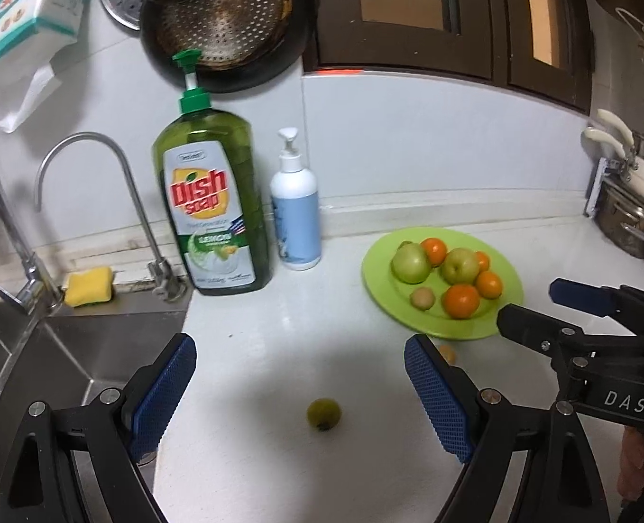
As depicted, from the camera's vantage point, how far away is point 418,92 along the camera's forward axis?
0.360 m

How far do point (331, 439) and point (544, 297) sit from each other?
0.347 m

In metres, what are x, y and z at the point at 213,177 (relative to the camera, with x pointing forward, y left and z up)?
(0.267, 0.107, 0.084)

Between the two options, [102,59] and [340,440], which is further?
[102,59]

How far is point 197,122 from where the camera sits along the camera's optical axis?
0.246 meters

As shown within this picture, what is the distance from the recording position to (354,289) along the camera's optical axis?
36.7cm

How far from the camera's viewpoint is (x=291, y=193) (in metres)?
0.330

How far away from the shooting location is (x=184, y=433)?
211mm

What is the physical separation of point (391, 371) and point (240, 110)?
0.366 meters

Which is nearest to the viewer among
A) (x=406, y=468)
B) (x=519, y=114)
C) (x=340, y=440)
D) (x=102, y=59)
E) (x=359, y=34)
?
(x=406, y=468)

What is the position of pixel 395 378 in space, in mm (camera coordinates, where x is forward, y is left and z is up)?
(261, -72, -113)

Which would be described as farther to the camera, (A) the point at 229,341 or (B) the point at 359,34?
(B) the point at 359,34

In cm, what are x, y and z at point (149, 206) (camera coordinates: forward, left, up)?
(40.0, 27.3, 8.7)

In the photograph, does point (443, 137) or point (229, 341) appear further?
point (443, 137)

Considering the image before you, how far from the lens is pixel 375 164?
16.61 inches

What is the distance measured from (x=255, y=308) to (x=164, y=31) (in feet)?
1.199

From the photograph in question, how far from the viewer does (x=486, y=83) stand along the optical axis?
412 mm

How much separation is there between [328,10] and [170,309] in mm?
508

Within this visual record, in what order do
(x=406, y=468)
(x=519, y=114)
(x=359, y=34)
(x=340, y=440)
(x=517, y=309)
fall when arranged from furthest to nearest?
(x=519, y=114)
(x=359, y=34)
(x=340, y=440)
(x=406, y=468)
(x=517, y=309)

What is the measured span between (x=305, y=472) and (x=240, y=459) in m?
0.055

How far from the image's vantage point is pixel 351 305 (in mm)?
347

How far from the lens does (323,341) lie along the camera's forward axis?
30.3 centimetres

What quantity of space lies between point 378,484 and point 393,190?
0.405 m
